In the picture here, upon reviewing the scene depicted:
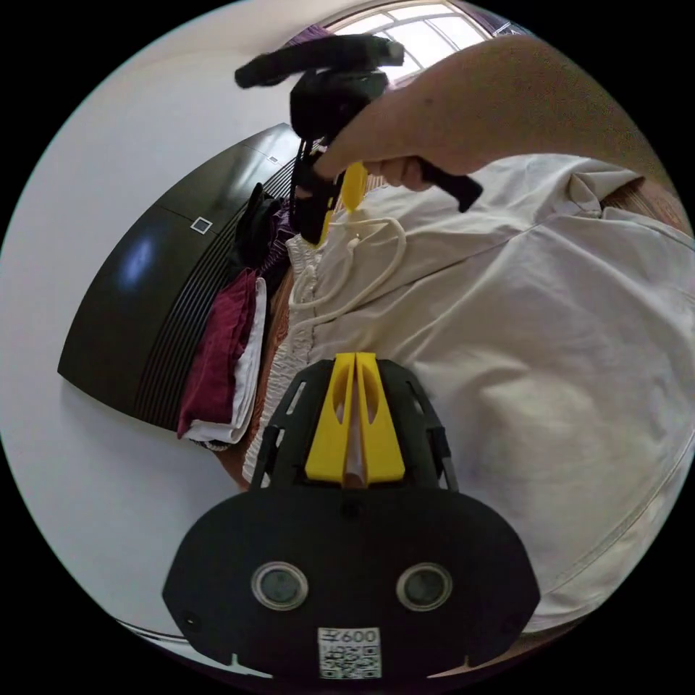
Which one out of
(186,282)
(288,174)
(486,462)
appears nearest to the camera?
(486,462)

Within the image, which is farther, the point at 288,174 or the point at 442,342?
the point at 288,174

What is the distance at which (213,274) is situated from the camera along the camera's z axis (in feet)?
3.17

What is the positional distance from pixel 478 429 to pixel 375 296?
22.1 cm

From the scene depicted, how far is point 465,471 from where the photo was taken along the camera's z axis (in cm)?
14.8

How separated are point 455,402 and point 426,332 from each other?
0.288 feet

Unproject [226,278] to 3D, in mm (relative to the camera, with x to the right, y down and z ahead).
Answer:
(-735, -445, 1023)

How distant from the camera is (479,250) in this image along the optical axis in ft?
0.69

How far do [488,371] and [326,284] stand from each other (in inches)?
12.53

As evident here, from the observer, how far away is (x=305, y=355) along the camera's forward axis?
0.35 metres

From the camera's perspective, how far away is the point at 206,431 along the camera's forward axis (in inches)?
16.15

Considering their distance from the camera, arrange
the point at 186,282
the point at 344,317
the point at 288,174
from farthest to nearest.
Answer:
the point at 288,174 > the point at 186,282 > the point at 344,317

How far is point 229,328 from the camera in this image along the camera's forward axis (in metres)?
0.46

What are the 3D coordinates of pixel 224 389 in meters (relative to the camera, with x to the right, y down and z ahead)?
(-0.284, 0.078, 0.397)

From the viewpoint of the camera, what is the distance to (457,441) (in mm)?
163

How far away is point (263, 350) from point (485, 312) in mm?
530

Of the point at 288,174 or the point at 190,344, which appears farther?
the point at 288,174

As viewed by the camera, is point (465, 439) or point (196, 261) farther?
point (196, 261)

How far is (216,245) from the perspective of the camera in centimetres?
97.0

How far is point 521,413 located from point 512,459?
0.04 metres

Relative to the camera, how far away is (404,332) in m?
0.25

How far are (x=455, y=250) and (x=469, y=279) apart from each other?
0.176 feet

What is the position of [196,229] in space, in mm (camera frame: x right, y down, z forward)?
(-936, -746, 877)
